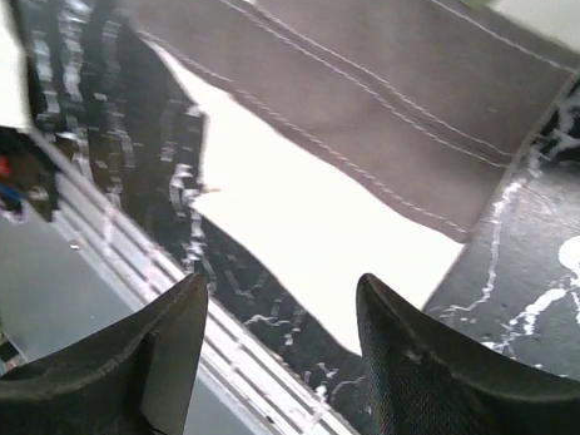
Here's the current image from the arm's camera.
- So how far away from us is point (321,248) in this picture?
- It's about 23.7 cm away.
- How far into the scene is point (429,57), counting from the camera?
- Estimated at 16.4 cm.
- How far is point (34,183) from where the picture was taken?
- 40.8 cm, roughly.
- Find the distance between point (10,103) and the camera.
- I'd estimate 36.2 cm.
